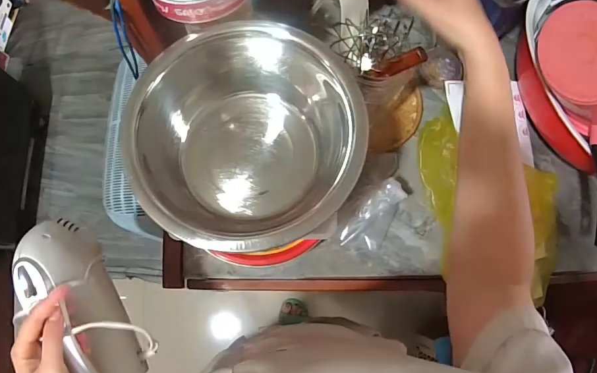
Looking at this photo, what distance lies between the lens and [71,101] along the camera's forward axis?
4.891 feet

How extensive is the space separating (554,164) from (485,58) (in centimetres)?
45.5

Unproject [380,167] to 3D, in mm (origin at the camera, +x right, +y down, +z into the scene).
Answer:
(125, -29, 611)

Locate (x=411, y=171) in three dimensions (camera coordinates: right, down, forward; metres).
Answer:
(0.182, -0.027, 0.640)

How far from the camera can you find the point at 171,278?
589 millimetres

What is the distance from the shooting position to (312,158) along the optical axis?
1.527 feet

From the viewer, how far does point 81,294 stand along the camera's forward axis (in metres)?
0.34

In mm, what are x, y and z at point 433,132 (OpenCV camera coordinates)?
(218, -90, 629)

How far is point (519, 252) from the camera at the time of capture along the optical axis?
0.32 meters

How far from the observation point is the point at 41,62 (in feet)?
4.95

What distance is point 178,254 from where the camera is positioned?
59.3 cm

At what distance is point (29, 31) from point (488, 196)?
6.729ft

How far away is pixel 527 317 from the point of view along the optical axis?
0.27 m

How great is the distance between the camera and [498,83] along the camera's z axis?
335 mm
